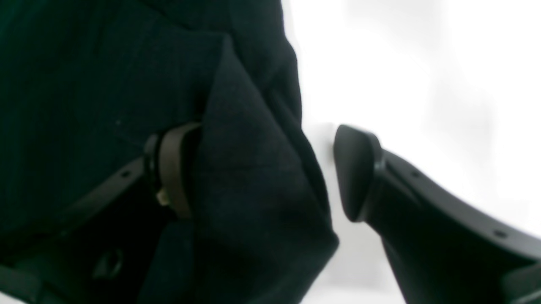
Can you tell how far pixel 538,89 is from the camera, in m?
0.132m

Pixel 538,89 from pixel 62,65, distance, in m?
0.279m

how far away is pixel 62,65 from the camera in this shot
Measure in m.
0.134m

